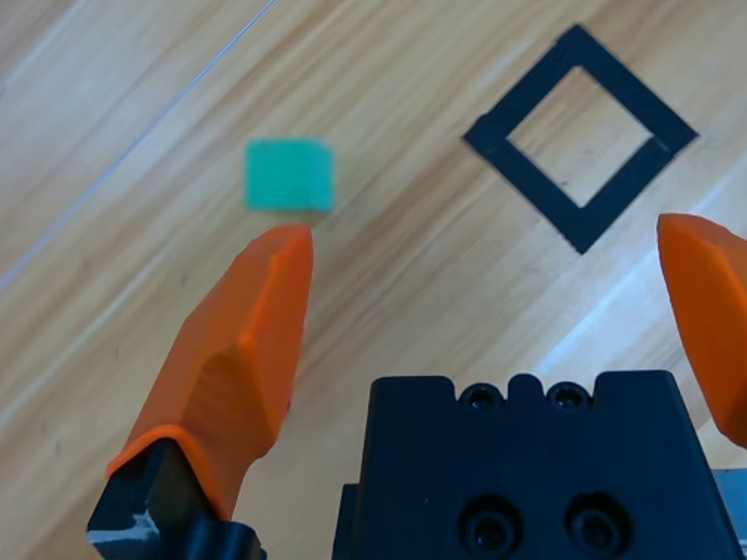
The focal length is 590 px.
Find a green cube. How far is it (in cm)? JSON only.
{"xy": [288, 170], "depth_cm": 33.2}
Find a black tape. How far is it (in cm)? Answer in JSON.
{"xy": [578, 48], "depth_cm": 36.1}
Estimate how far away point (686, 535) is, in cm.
6.1
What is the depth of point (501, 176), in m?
0.36
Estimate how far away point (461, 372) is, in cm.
35.4
